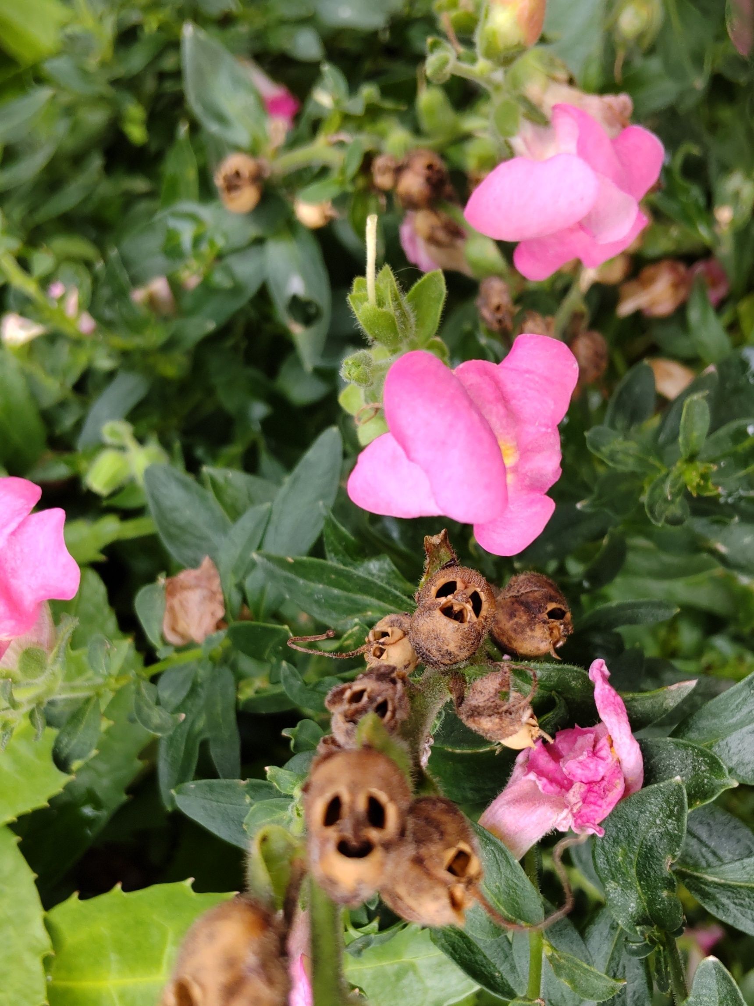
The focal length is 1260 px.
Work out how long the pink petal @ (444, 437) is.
1.7 cm
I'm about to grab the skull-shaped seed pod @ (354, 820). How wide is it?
0.8 cm
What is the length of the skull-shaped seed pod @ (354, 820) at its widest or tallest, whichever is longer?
1.3 cm
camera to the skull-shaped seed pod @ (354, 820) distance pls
10.5 cm
